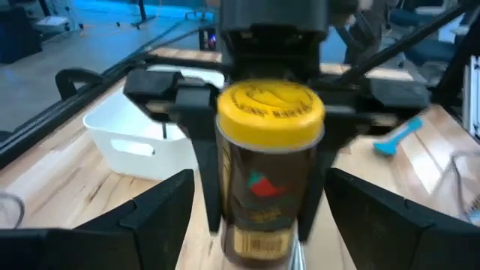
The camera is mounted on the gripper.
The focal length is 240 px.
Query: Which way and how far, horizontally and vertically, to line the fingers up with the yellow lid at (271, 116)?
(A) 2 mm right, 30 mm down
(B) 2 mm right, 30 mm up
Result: B
